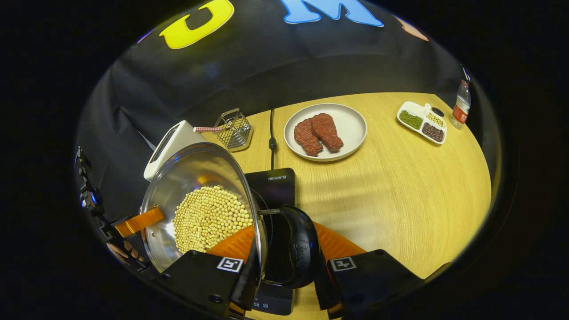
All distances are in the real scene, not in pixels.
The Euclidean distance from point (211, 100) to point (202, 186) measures 51.8 cm.
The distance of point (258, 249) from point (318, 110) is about 46.4 cm.
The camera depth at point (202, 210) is 19.6 cm.
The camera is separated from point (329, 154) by 34.1 cm.
